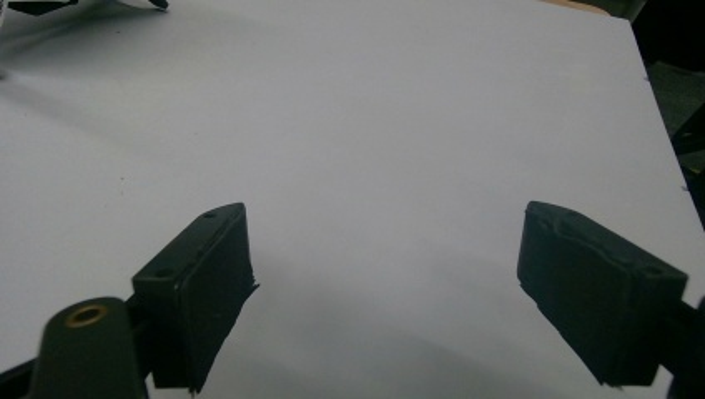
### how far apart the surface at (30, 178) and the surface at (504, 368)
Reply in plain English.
I get 19.9cm.

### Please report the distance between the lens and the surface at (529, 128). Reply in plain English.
The depth is 21.5cm.

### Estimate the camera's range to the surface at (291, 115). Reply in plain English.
It's 19.7cm away.

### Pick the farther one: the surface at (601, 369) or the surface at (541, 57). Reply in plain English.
The surface at (541, 57) is farther.

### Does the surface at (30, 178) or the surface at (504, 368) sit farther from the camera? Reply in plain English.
It would be the surface at (30, 178).

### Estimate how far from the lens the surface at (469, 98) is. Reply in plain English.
23.0cm, roughly.

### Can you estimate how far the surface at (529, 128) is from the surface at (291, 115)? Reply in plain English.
I get 14.0cm.

